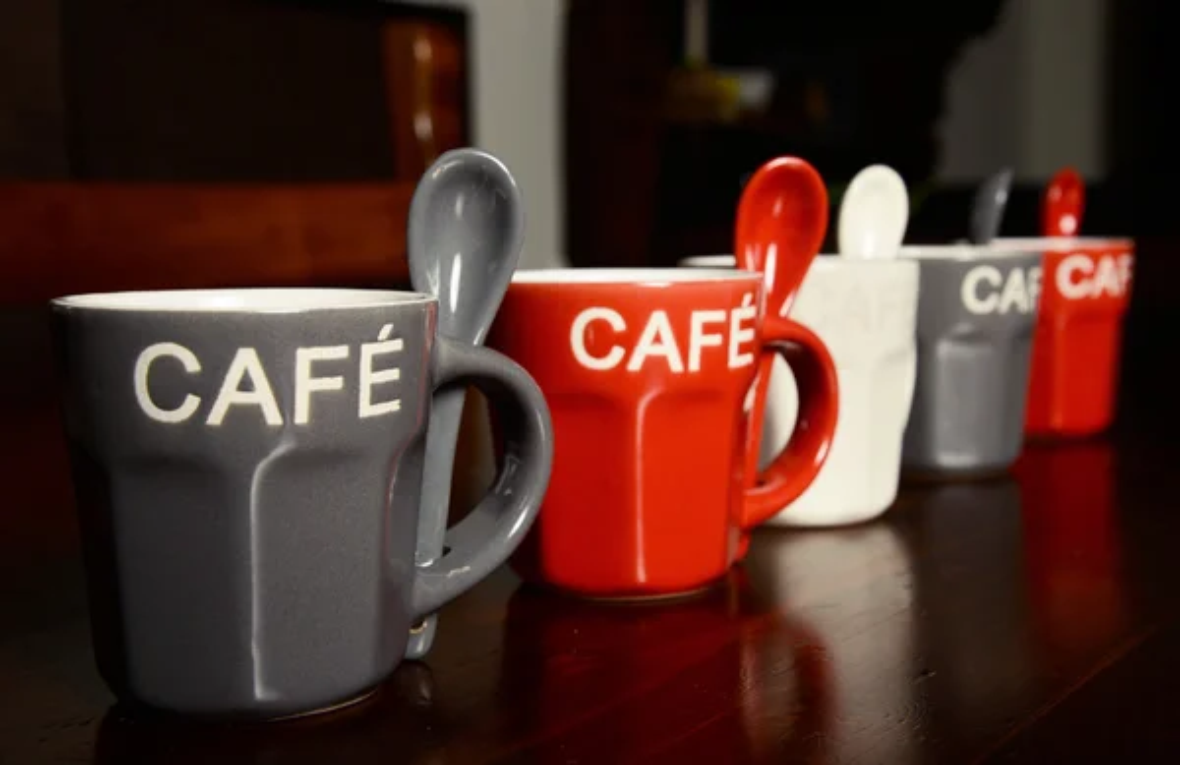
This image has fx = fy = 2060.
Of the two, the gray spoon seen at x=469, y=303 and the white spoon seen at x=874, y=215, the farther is the white spoon.
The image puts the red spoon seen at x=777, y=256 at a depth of 65.7 centimeters.
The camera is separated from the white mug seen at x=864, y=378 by 70.4 centimeters.
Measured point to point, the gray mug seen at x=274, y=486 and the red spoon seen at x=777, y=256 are 21.9 centimeters apart.
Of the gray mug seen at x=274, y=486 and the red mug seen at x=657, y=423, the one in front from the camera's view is the gray mug.
